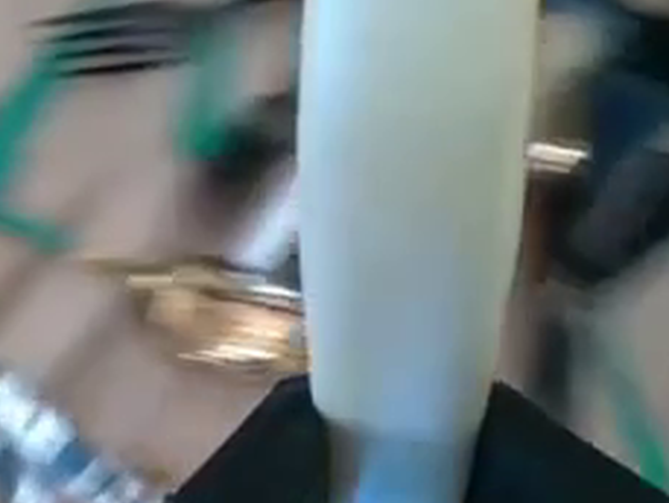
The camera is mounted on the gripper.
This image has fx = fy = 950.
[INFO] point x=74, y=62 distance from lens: 13.3 in.
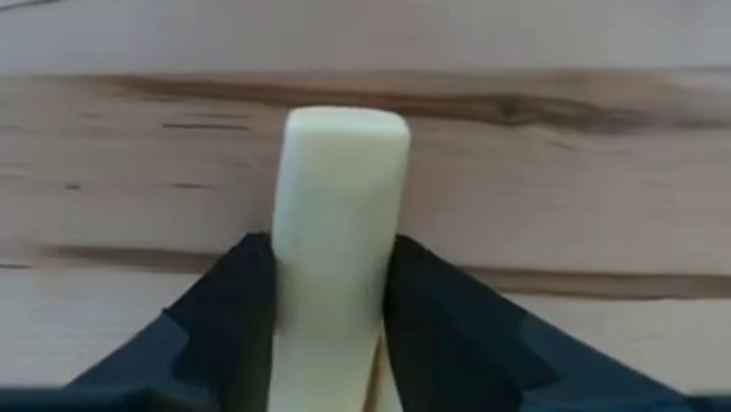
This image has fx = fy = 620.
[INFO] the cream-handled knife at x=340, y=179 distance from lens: 3.8 in.
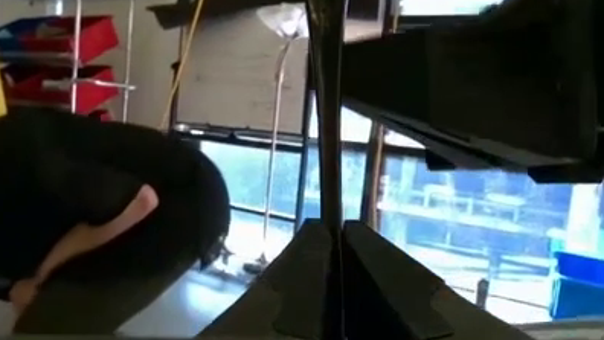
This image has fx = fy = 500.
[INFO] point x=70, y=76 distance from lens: 123.0 in.
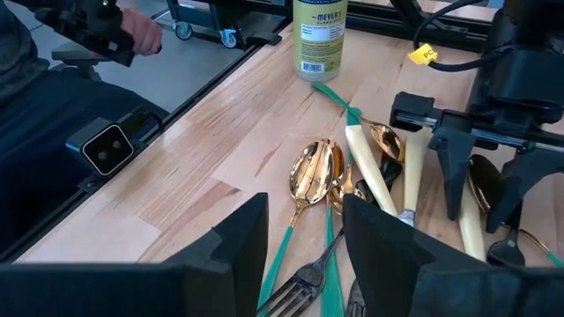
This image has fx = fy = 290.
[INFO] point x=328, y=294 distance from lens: 8.7 in.
